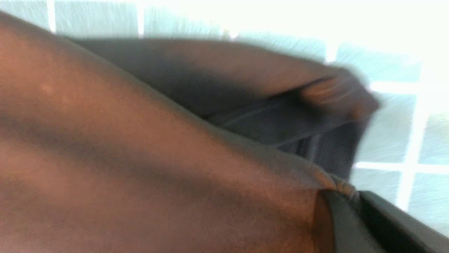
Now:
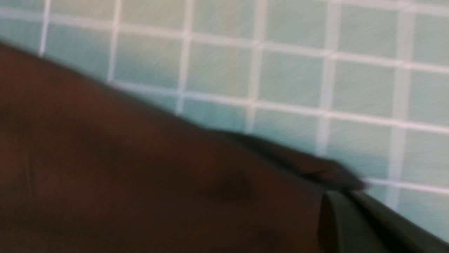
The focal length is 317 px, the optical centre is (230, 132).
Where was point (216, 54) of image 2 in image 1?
out of view
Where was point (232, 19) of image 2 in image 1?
out of view
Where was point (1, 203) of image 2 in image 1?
out of view
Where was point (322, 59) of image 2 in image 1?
out of view
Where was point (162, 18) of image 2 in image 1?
out of view
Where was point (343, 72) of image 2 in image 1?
out of view
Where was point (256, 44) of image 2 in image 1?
out of view
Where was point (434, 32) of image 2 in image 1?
out of view
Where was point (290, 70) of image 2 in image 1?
out of view
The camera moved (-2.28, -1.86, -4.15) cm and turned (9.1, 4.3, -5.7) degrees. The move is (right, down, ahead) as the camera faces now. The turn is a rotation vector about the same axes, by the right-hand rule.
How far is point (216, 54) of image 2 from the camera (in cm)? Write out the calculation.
Match in image 1: out of view, so can't triangulate
Estimated depth: about 21.0 cm
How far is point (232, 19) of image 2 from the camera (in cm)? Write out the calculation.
Match in image 1: out of view, so can't triangulate
Estimated depth: about 21.1 cm
